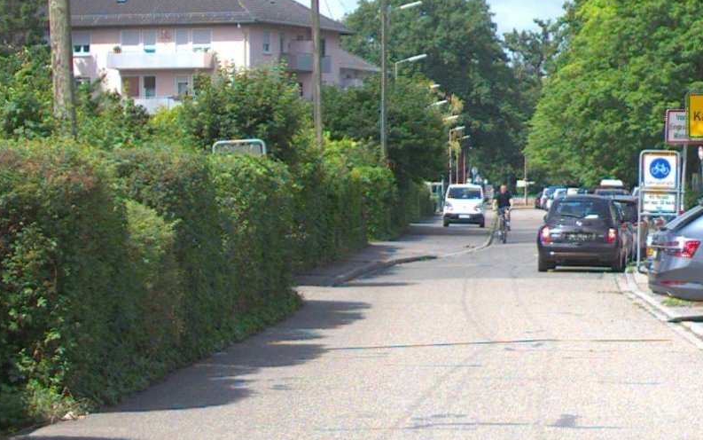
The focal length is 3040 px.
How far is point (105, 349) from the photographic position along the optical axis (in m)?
20.1

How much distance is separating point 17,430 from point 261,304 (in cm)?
1179

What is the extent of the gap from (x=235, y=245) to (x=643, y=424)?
8479 millimetres

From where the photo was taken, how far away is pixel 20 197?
19545 millimetres

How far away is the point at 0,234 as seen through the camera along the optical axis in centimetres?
1687

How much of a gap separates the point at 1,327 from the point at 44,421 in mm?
2473

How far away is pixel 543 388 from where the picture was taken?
2275 cm

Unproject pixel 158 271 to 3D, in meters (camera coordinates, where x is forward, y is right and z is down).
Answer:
(22.56, -1.42, 0.38)

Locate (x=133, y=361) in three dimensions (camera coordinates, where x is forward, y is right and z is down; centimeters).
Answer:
(2146, -153, 99)

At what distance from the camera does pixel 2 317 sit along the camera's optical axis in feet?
54.7

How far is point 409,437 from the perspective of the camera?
722 inches

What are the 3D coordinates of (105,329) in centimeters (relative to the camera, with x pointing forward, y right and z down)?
(2005, -161, 71)

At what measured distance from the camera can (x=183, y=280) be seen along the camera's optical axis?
78.2 feet

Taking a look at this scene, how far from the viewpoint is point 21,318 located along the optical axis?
64.6ft

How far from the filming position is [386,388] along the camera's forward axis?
22.7m

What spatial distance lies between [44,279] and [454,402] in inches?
131
